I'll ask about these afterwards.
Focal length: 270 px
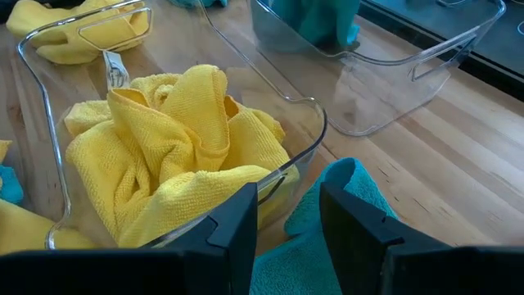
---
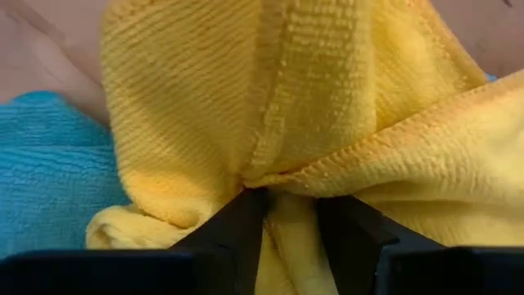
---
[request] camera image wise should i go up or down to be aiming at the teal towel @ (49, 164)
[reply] up
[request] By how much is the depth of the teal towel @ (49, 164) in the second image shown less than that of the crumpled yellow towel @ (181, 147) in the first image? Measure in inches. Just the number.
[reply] 4.7
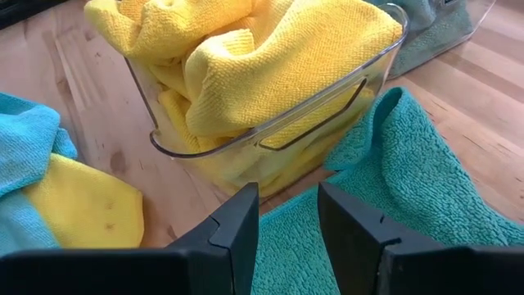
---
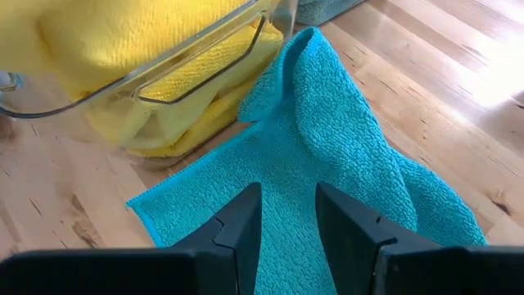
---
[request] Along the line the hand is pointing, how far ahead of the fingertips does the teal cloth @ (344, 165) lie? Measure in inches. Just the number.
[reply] 2.6
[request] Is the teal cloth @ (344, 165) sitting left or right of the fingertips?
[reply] right
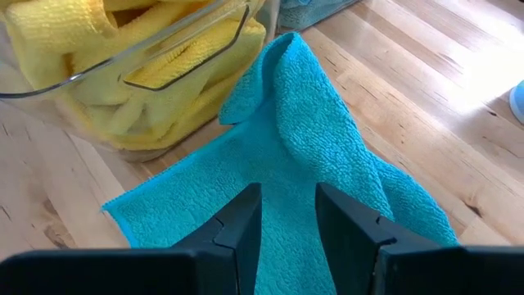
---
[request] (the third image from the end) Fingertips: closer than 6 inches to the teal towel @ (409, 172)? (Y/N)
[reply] Y
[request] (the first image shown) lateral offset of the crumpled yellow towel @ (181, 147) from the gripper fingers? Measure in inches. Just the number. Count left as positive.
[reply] 3.2
